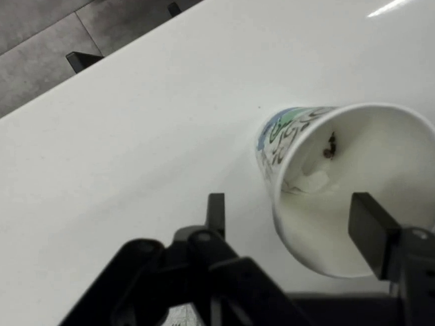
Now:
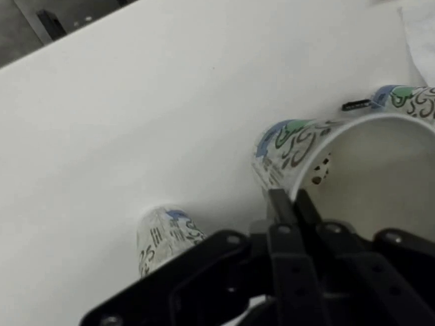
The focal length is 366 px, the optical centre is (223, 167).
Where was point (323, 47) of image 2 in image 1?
[419, 71]
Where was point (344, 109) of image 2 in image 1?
out of view
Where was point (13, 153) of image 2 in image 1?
[13, 217]
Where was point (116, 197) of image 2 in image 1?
hidden
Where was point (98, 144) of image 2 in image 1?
[112, 207]
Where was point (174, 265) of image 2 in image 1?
on the gripper
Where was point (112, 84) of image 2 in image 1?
[126, 133]
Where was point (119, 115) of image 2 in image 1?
[136, 170]
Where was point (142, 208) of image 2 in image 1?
hidden
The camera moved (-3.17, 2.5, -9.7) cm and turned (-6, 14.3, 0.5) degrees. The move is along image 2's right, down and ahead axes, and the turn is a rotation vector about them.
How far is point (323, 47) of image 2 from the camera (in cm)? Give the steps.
In image 1: (419, 71)
Lens distortion: small
With the camera's turn undone = (419, 71) rotated by (6, -14.3, -0.5) degrees = (317, 39)
Parallax in y = 39 - 47 = -8 px, too small to triangulate
Estimated depth ≈ 39.1 cm
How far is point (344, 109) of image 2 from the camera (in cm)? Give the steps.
In image 1: out of view, so can't triangulate
Estimated depth ≈ 42.6 cm
